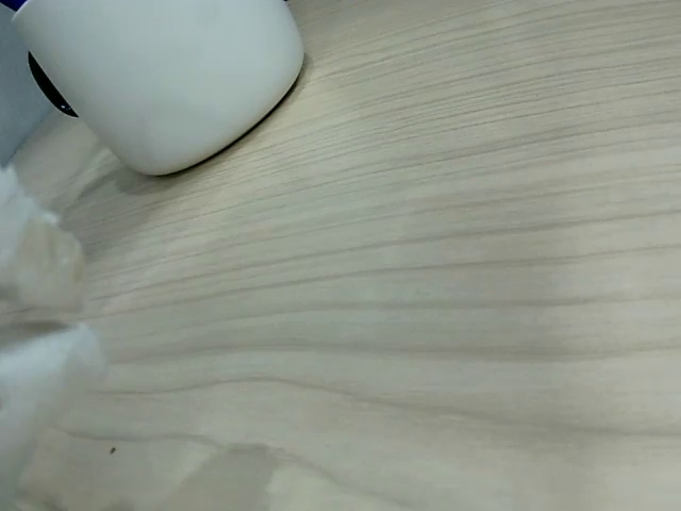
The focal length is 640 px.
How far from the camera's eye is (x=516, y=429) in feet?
0.28

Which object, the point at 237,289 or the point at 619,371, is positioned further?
the point at 237,289

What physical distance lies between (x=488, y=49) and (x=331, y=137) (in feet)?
0.16

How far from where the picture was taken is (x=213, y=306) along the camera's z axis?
5.49 inches

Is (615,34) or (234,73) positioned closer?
(615,34)

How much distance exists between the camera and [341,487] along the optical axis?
0.298 feet

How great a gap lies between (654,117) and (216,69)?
0.12 meters

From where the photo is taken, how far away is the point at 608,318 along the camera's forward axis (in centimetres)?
8.8

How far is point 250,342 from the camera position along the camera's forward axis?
0.408ft

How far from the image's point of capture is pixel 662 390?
2.98 inches

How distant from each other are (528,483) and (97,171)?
0.807 feet

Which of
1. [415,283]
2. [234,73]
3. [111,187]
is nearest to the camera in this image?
[415,283]

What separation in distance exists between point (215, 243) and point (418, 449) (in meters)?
0.09

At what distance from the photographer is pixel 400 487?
0.09m

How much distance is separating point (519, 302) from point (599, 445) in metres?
0.03

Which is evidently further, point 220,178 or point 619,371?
point 220,178

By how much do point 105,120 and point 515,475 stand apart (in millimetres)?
163

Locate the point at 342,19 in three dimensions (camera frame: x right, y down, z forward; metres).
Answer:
(-0.011, -0.100, 0.236)

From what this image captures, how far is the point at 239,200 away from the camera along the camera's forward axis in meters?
0.17

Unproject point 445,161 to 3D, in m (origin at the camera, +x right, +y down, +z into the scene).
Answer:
(0.016, -0.023, 0.134)

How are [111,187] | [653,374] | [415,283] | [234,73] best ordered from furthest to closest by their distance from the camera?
[111,187] > [234,73] > [415,283] > [653,374]

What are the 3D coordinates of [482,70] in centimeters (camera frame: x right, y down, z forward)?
(2.9, -5.2, 15.5)

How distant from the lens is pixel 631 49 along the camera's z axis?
131 mm
